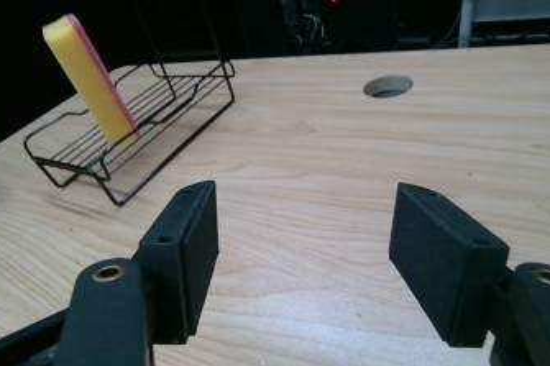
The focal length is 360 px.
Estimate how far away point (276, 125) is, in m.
0.37
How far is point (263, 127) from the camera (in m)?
0.37
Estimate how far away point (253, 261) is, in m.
0.24
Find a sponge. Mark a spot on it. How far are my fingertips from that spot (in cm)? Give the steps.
Where the fingertips would meet: at (303, 217), depth ≈ 11.2 cm
Sponge: at (66, 36), depth ≈ 28.3 cm
Ahead = object depth - fingertip depth = 28.3 - 11.2 = 17.1 cm
Right of the fingertips ≈ -17.5 cm
Down from the fingertips ≈ -13.4 cm
Distance = sqrt(ahead^2 + right^2 + down^2) = sqrt(17.1^2 + (-17.5)^2 + (-13.4)^2) = 27.9 cm
